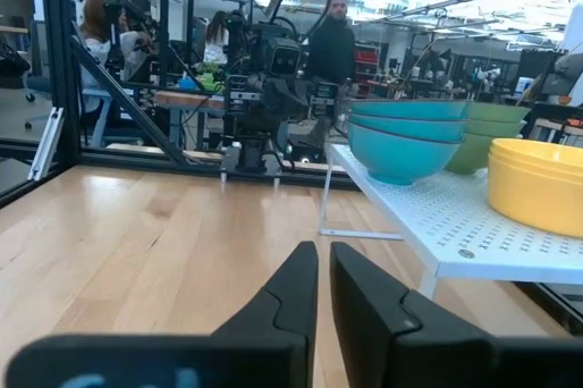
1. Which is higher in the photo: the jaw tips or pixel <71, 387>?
the jaw tips
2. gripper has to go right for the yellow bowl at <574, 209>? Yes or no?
yes
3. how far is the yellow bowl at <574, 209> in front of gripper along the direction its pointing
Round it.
17 cm
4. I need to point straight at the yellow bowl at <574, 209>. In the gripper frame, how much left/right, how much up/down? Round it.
right by 22 cm; down by 5 cm
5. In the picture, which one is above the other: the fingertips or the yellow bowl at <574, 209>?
the yellow bowl at <574, 209>
